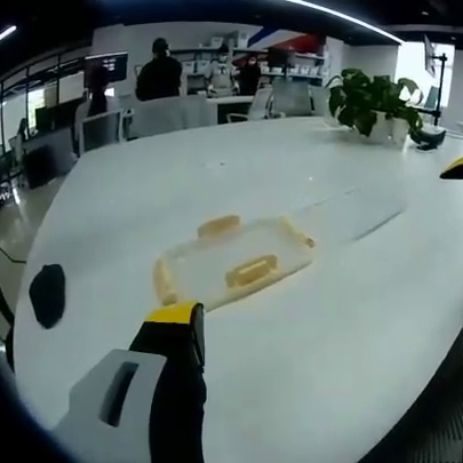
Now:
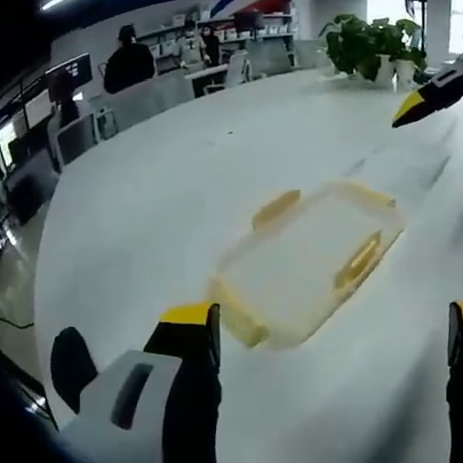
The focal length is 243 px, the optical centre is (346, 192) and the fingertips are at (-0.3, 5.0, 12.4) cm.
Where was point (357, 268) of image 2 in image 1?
[245, 276]
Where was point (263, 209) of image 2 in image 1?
[206, 224]
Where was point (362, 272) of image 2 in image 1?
[254, 283]
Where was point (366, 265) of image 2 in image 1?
[258, 278]
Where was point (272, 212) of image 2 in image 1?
[214, 228]
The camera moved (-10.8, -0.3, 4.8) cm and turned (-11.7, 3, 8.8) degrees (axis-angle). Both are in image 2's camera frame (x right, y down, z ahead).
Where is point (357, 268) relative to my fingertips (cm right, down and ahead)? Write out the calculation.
Same point in image 1: (245, 276)
Lens distortion: too large to triangulate
Estimated depth ~ 17.8 cm
Right of the camera = (x - centre x) * depth / focal length = (357 - 346) * 17.8 / 243 = 0.8 cm
Down from the camera = (y - centre y) * depth / focal length = (268 - 192) * 17.8 / 243 = 5.6 cm
From the fingertips = (right, down, depth) - fingertips = (0.8, 5.6, 17.8) - (-0.3, 5.0, 12.4) = (1.1, 0.6, 5.4) cm
Is that point where the fingertips would close? no
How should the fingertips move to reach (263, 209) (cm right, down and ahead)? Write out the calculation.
Same point in image 1: (206, 224)
Lens distortion: too large to triangulate
Estimated depth ~ 21.8 cm
Right of the camera ~ -7.7 cm
Down from the camera ~ 1.6 cm
From the fingertips = (right, down, depth) - fingertips = (-7.7, 1.6, 21.8) - (-0.3, 5.0, 12.4) = (-7.4, -3.4, 9.4) cm
Is that point where the fingertips would close? no
